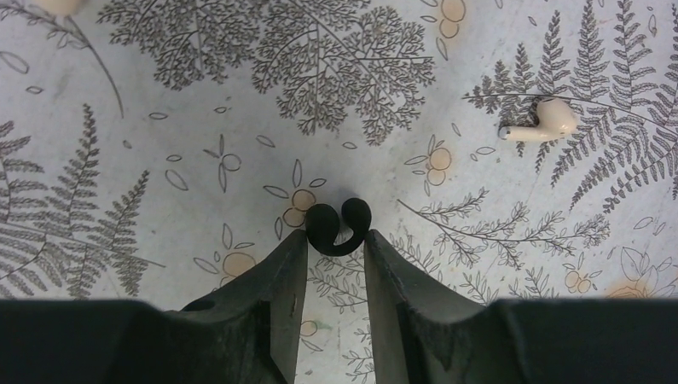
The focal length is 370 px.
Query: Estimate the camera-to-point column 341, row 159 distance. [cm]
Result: ~14.8 cm
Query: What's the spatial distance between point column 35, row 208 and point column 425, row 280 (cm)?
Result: ~13.3 cm
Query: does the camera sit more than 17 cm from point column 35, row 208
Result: no
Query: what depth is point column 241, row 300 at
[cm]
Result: ~7.8 cm
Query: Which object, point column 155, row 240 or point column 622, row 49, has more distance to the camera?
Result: point column 622, row 49
